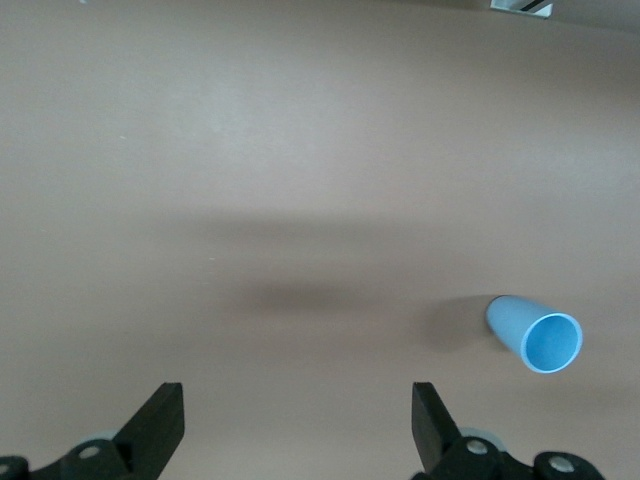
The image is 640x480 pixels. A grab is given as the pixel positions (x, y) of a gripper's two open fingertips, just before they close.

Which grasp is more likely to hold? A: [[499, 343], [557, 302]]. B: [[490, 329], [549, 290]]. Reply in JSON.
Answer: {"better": "A", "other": "slips"}

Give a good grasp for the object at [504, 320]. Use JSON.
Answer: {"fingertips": [[516, 365], [558, 304]]}

